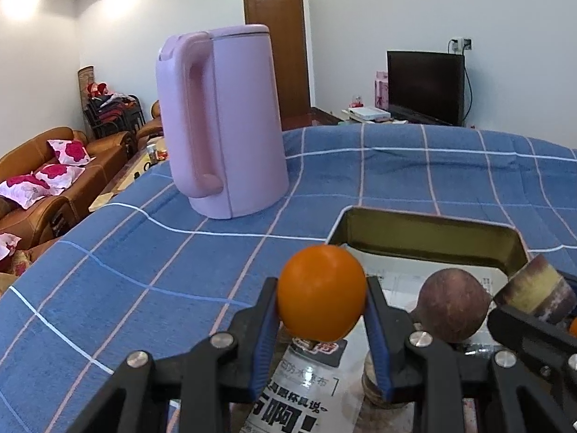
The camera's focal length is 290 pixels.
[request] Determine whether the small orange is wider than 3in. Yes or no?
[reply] no
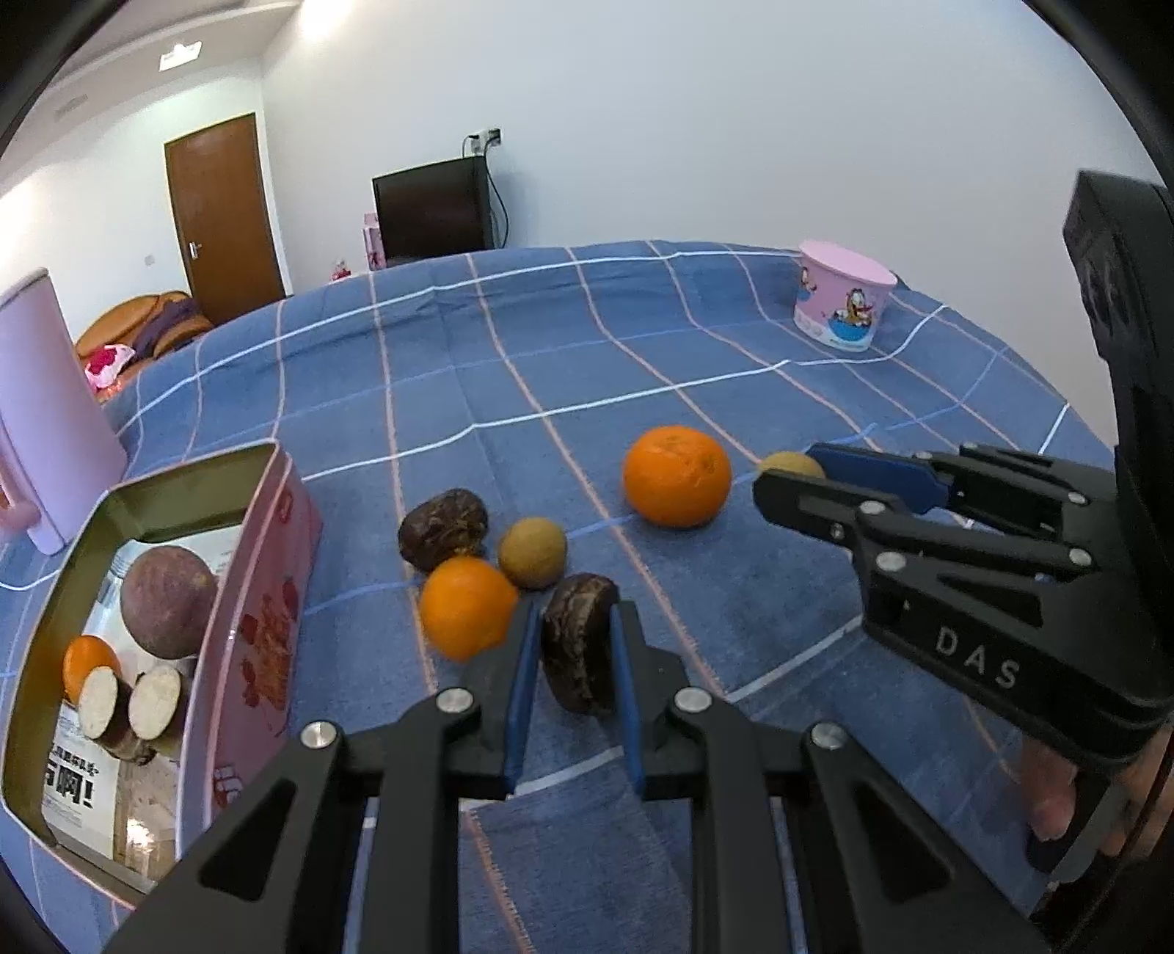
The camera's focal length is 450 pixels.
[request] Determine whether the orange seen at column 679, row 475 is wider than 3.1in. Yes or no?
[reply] no
